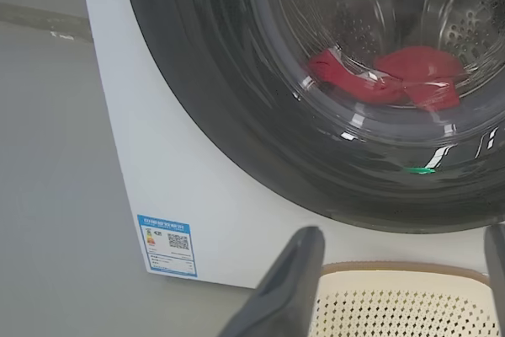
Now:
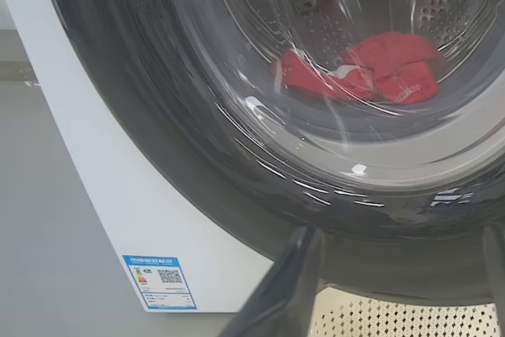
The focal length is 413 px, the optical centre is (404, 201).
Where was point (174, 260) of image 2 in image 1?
[185, 227]
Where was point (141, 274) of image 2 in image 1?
[151, 235]
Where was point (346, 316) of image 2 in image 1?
[339, 304]
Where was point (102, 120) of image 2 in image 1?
[146, 84]
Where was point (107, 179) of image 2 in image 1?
[138, 140]
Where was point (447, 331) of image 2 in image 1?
[430, 333]
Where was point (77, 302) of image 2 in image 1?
[80, 252]
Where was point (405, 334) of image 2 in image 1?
[390, 330]
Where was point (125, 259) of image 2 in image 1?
[139, 218]
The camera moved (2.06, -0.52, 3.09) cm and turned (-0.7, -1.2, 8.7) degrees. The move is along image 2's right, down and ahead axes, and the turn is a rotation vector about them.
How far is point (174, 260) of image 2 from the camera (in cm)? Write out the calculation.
Same point in image 1: (185, 227)
Lens distortion: small
With the camera's turn undone = (185, 227) rotated by (0.7, 1.2, -8.7) degrees = (202, 253)
Shift in x = 202 - 174 = 28 px
Pixels from centre = 202 - 404 = -202 px
Depth = (focal length * move right - pixels from centre * move ahead) / shift = (413 * 2.06 - (-202) * 3.09) / 28 = (850.78 - (-624.18)) / 28 = 1474.96 / 28 = 52.7 cm
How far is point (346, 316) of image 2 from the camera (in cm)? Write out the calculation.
Same point in image 1: (339, 304)
Lens distortion: small
With the camera's turn undone = (339, 304) rotated by (0.7, 1.2, -8.7) degrees = (364, 306)
Shift in x = 364 - 346 = 18 px
Pixels from centre = 364 - 404 = -40 px
Depth = (focal length * move right - pixels from centre * move ahead) / shift = (413 * 2.06 - (-40) * 3.09) / 18 = (850.78 - (-123.6)) / 18 = 974.38 / 18 = 54.1 cm
